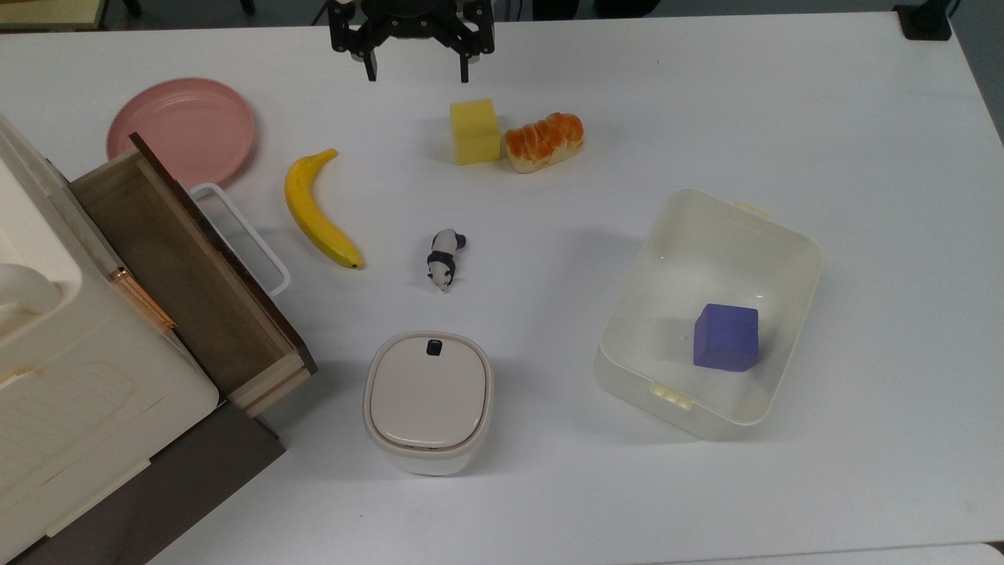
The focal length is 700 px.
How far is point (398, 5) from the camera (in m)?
0.580
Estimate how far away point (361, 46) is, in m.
0.660
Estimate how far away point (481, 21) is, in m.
0.628
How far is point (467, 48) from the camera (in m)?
0.662
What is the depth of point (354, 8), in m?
0.626
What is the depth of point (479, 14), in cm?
61.9
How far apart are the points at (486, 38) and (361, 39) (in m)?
0.121
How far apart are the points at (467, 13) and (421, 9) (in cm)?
5.8
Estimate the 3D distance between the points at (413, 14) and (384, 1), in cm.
2.6
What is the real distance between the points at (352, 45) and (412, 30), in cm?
6.7
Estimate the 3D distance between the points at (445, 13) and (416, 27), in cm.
3.3
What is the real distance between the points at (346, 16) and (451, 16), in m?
0.094
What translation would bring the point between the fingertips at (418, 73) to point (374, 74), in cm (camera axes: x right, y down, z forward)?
-4.3, 0.5, -1.1
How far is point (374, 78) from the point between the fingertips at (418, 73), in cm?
4.5
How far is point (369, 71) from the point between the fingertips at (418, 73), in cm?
5.0
